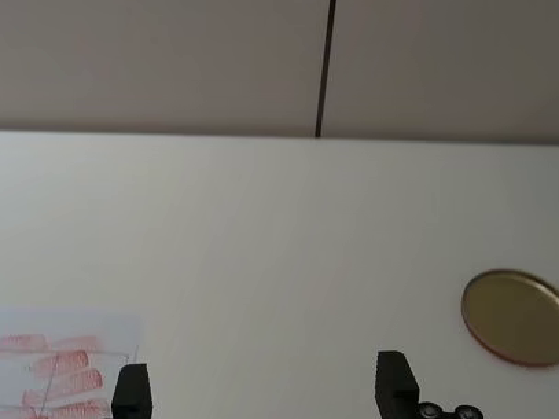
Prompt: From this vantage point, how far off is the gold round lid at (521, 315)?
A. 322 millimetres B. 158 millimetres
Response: A

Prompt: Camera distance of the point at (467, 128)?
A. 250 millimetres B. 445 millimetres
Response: B

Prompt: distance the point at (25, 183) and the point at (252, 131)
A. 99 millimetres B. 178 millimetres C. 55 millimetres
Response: B

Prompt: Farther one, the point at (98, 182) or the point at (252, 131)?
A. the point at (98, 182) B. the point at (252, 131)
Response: B

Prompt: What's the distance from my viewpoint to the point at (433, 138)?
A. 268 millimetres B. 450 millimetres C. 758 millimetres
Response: B

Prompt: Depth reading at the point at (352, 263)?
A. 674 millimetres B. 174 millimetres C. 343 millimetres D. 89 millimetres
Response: C

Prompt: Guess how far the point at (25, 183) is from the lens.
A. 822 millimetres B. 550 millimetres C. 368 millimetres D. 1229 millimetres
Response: C

